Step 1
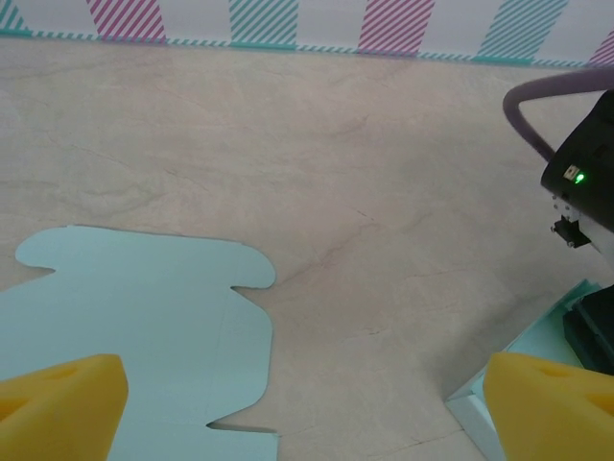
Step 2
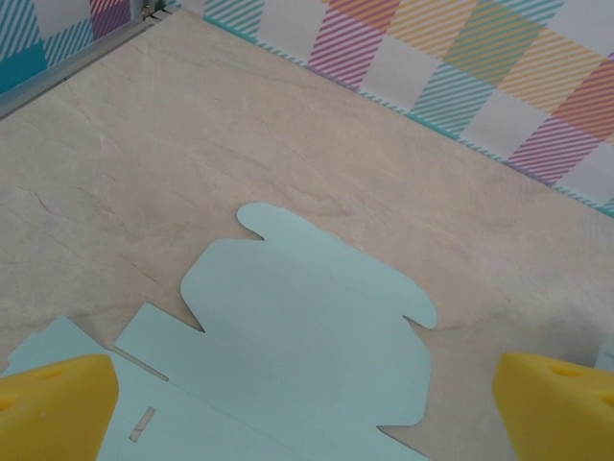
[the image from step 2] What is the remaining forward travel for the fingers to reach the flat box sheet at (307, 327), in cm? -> It's 17.1 centimeters.
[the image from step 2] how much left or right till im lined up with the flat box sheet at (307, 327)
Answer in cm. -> Something like 0.4 centimeters right.
